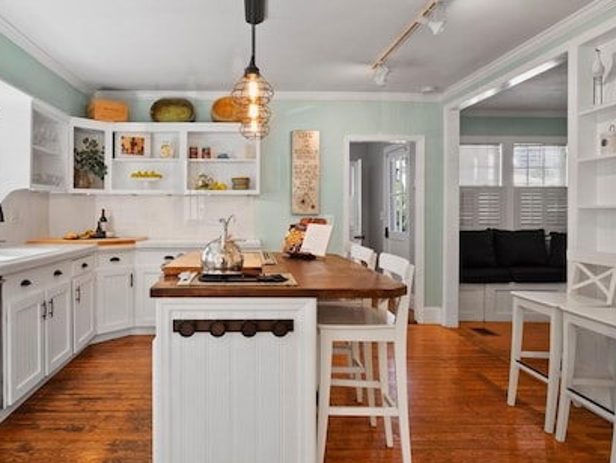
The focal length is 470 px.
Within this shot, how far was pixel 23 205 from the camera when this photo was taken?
3.81 m

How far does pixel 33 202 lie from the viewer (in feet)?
13.1

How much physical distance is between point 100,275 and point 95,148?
144cm

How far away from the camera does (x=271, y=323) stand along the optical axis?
194cm

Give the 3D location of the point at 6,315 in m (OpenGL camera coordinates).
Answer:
(-1.72, -0.48, -2.48)

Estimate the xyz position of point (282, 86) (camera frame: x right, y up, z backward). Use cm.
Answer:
(-29, 155, -501)

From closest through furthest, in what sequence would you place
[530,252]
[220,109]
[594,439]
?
1. [594,439]
2. [220,109]
3. [530,252]

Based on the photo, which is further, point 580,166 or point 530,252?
point 530,252

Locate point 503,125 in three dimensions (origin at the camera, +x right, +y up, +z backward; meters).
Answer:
(2.39, 1.32, -6.22)

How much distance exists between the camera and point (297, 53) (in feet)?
13.0

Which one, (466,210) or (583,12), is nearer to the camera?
(583,12)

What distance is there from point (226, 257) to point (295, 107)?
136 inches

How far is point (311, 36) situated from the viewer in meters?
3.63

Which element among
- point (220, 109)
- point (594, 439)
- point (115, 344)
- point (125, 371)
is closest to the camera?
point (594, 439)

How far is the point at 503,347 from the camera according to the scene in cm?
465

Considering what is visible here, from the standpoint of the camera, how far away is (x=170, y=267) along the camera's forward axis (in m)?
2.37

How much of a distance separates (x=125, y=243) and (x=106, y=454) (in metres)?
2.41

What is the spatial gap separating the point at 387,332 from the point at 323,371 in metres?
0.34

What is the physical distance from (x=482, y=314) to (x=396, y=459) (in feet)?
11.8

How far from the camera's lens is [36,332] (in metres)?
2.87

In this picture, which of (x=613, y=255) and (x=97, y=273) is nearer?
(x=613, y=255)

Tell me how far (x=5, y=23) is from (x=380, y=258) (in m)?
3.01

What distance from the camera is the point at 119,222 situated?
502 cm
